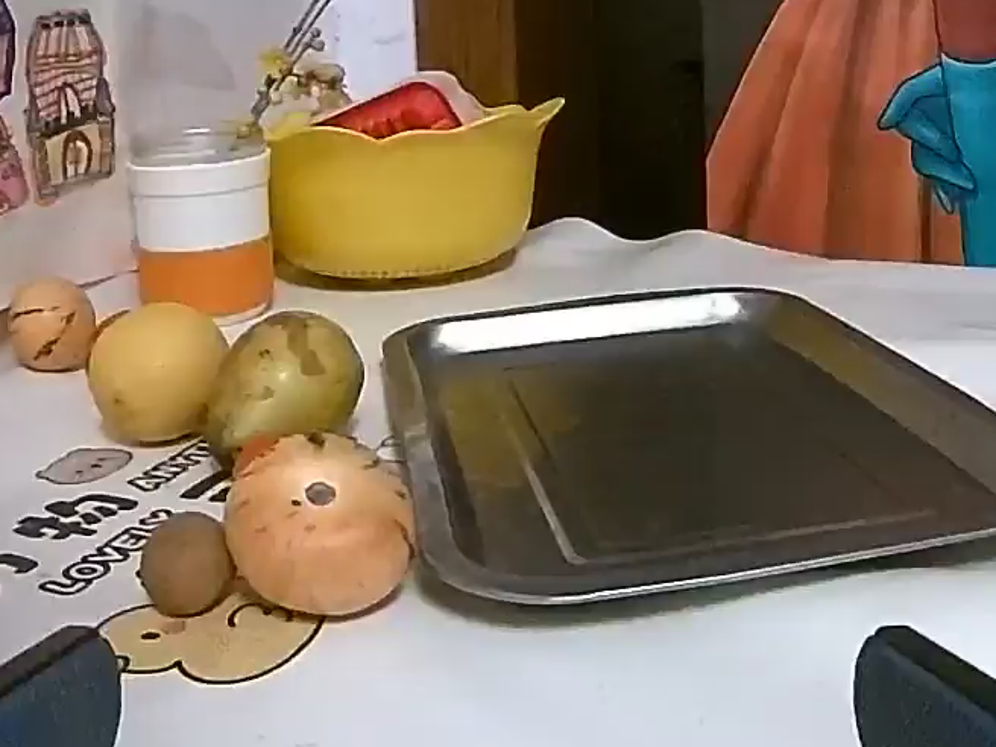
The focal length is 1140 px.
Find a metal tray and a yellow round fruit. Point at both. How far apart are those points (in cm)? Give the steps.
Metal tray: at (688, 438), depth ≈ 42.5 cm
Yellow round fruit: at (149, 368), depth ≈ 43.1 cm
Gap across the image ≈ 20.9 cm
Depth gap = 43.1 - 42.5 = 0.6 cm
Distance = sqrt(gap across the image^2 + depth gap^2) = sqrt(20.9^2 + 0.6^2) = 20.9 cm
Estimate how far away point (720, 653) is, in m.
0.28
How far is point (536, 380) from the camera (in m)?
0.51
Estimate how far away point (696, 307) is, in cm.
57.8
